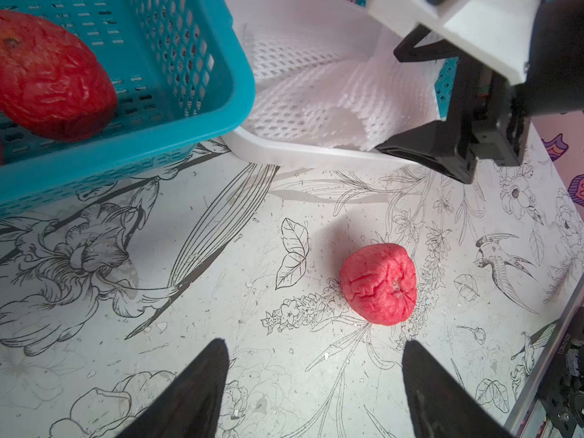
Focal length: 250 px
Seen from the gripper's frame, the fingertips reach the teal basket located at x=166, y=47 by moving 121 mm left, 112 mm up and 172 mm forward.
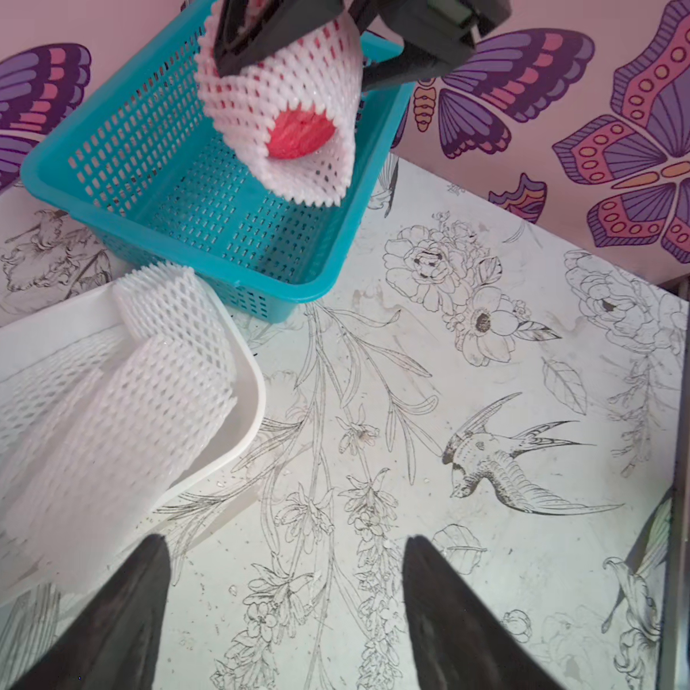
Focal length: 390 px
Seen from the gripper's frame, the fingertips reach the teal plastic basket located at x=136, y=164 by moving 156 mm left, 58 mm up and 369 mm forward.
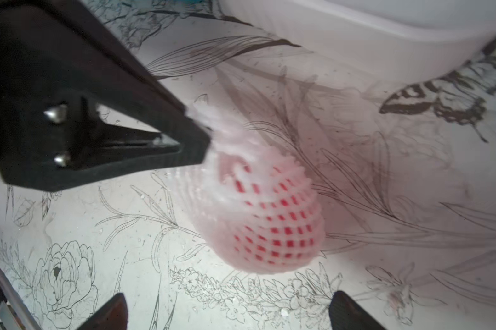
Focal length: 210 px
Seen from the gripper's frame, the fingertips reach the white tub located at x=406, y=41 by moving 96 mm right, 102 mm up and 74 mm forward.
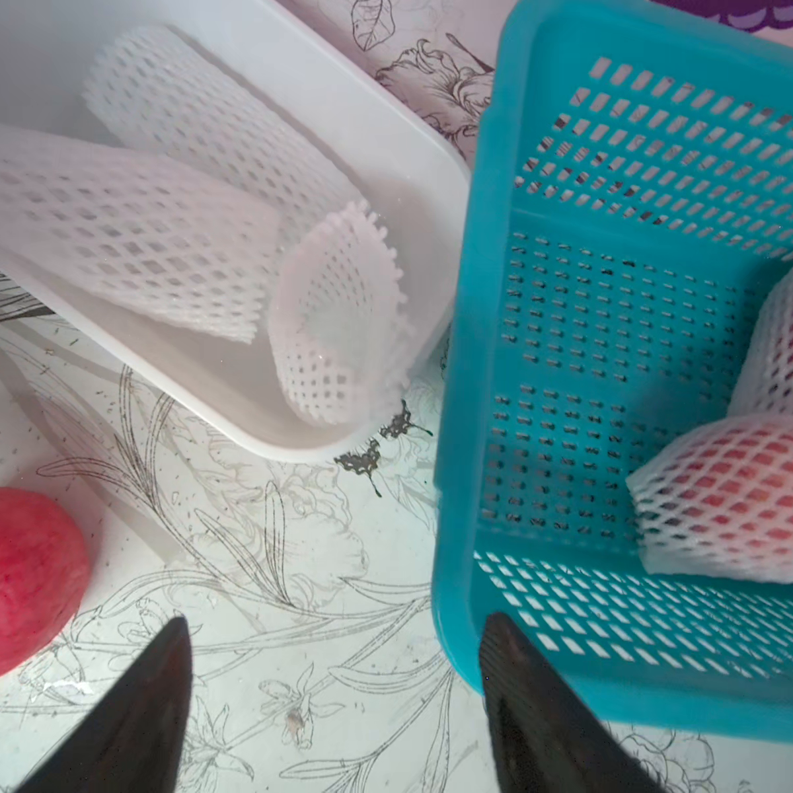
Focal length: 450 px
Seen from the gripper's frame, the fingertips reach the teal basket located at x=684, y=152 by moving 180 mm right, 87 mm up and 199 mm forward.
